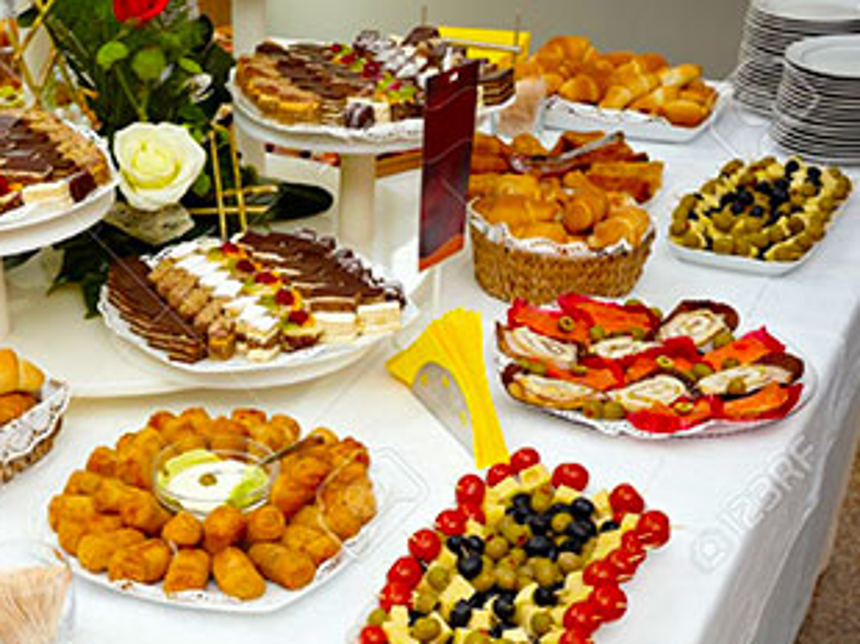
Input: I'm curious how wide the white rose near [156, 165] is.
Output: About 0.09 m
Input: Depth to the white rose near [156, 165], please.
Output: About 2.07 m
